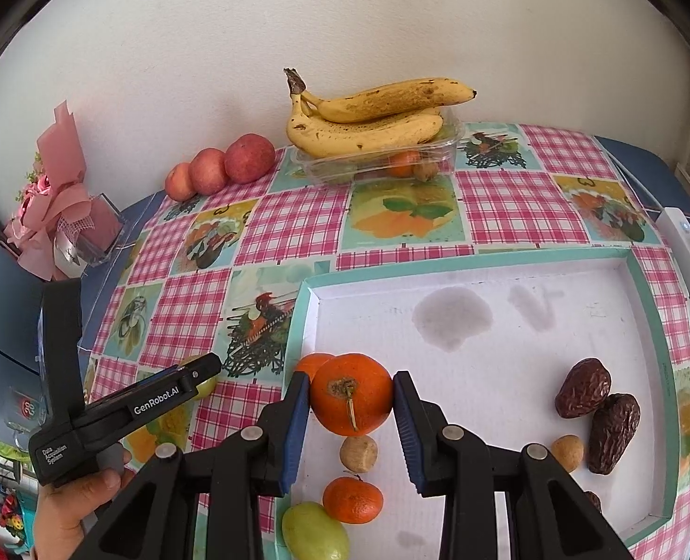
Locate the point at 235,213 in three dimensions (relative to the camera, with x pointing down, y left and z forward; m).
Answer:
(-0.093, 0.147, 0.364)

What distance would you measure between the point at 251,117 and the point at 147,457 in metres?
0.50

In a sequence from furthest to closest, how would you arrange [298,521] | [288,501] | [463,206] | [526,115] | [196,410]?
[526,115], [463,206], [196,410], [288,501], [298,521]

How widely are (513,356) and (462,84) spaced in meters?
0.27

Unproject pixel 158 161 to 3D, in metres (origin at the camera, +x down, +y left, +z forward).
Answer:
(-0.263, 0.394, 0.479)

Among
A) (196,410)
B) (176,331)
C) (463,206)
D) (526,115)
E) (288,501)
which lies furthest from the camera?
(526,115)

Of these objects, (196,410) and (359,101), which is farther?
(359,101)

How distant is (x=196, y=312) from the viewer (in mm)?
289

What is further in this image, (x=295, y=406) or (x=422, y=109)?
(x=422, y=109)

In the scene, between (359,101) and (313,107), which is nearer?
(359,101)

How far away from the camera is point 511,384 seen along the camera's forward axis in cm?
16.3

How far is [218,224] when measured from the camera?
36.0 centimetres

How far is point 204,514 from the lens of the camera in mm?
161

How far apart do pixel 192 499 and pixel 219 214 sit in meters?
0.38

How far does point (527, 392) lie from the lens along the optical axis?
0.16 meters

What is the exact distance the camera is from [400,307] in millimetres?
219

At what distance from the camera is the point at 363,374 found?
10.6 cm

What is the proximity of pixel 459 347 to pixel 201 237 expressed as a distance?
0.34 m

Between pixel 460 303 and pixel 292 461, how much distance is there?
176mm

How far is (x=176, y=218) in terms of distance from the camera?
42.2cm

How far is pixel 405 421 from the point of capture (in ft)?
0.28

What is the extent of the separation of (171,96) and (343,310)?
19.06 inches

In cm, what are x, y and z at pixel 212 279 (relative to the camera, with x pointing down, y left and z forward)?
(-0.3, 15.2, 30.6)
